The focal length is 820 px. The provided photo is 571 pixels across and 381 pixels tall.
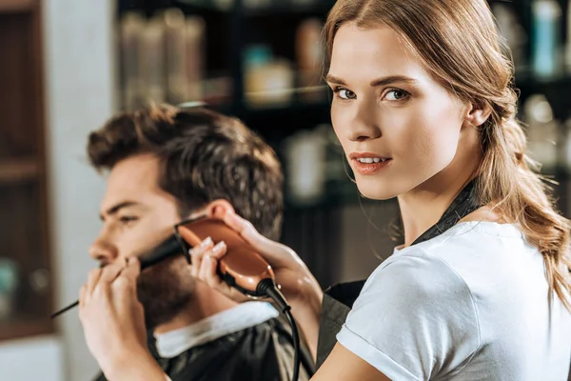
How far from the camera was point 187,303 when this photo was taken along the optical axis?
110 cm

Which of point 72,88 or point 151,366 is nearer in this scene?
point 151,366

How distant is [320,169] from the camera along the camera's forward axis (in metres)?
3.24

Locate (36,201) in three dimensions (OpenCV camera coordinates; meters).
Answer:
(-0.86, 0.04, 2.82)

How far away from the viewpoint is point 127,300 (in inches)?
38.7

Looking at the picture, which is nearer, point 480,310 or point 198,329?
point 480,310

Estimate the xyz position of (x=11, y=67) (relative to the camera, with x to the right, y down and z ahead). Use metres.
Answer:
(-0.91, -0.41, 2.72)

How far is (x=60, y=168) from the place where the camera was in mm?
2594

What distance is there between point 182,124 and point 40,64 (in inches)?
66.4

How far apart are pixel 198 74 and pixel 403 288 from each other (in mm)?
2338

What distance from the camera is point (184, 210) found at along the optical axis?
1.08 meters

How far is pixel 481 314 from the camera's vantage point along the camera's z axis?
2.33 feet

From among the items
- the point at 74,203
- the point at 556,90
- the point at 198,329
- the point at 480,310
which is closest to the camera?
the point at 480,310

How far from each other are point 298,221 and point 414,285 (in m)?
2.51

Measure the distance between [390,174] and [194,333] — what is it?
0.47 meters

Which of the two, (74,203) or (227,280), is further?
(74,203)

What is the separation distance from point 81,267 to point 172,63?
0.74 metres

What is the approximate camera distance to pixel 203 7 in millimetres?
2977

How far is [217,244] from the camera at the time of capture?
3.17ft

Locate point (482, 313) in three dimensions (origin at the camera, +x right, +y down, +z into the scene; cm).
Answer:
(17, 11, 71)

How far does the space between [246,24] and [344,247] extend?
1.00m

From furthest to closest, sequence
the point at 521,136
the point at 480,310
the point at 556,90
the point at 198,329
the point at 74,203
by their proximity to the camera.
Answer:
the point at 556,90 → the point at 74,203 → the point at 198,329 → the point at 521,136 → the point at 480,310

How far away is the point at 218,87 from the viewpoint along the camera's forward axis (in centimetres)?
307
